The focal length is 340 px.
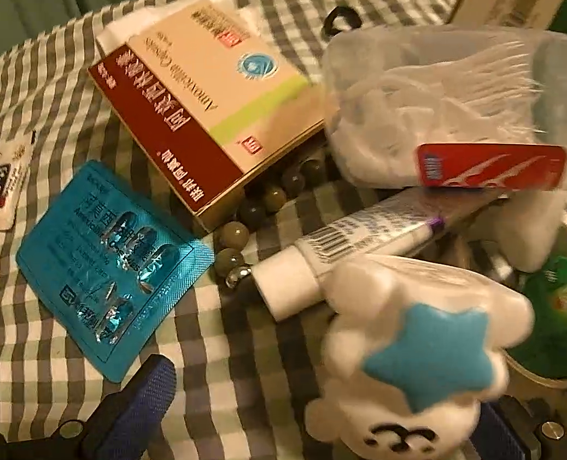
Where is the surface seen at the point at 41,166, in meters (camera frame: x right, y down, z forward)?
(-0.148, -0.042, 0.164)

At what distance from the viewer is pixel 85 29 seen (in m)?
0.211

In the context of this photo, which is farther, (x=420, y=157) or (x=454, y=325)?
(x=420, y=157)

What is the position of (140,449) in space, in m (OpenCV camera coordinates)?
(-0.042, 0.060, 0.073)

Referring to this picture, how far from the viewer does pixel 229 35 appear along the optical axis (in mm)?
140

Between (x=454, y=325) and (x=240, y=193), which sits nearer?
(x=454, y=325)

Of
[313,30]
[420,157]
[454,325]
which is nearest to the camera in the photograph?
[454,325]

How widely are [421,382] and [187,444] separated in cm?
8.4

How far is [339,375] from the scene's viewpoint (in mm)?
75

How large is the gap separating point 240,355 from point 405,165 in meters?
0.086

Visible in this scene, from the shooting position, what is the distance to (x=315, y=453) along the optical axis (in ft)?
0.316

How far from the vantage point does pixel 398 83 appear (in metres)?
0.106

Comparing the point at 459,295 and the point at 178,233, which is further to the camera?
the point at 178,233

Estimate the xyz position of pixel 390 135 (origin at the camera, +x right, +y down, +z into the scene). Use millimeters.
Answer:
(34, -31, 102)

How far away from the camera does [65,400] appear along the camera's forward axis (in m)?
0.105

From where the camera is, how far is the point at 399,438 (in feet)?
0.218

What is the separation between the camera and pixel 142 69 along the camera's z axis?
5.23 inches

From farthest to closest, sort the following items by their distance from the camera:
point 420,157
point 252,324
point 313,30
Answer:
point 313,30 → point 252,324 → point 420,157

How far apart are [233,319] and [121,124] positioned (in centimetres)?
13.2

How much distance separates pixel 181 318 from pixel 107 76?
4.61 inches

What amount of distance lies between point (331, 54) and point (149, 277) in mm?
112

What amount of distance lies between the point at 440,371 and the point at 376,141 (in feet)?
0.237

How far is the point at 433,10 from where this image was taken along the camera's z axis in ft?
0.676
